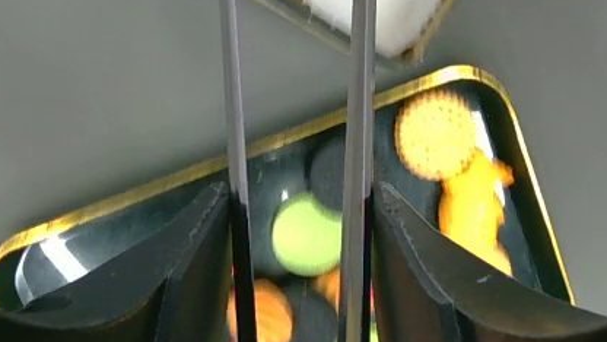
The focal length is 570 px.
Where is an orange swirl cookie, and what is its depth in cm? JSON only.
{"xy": [437, 130], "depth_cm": 33.0}
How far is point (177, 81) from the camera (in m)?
0.332
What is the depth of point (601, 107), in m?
0.350
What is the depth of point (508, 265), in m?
0.346
